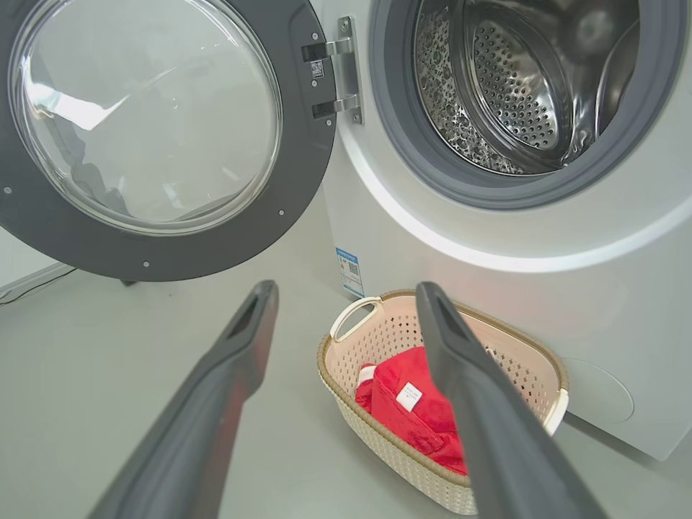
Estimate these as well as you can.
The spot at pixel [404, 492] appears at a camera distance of 46.3 cm.
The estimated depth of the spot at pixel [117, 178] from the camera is 43.2 cm.
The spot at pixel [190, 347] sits 74.9 cm from the camera.
